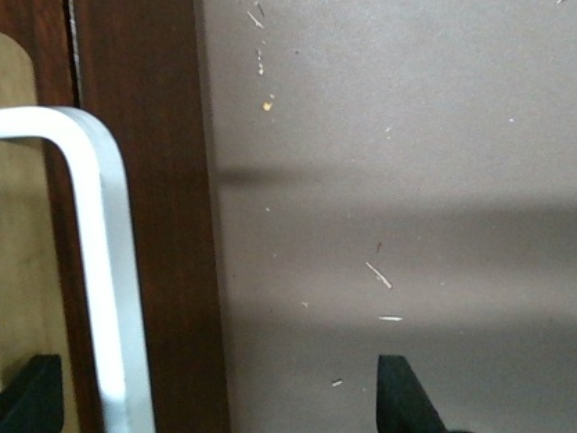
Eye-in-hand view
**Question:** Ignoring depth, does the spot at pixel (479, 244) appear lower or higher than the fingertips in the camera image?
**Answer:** In the camera image, the spot at pixel (479, 244) appears higher than the fingertips.

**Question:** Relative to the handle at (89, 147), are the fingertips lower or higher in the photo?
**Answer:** In the photo, the fingertips appear lower than the handle at (89, 147).

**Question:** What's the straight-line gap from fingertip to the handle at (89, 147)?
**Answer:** I estimate 81 mm.

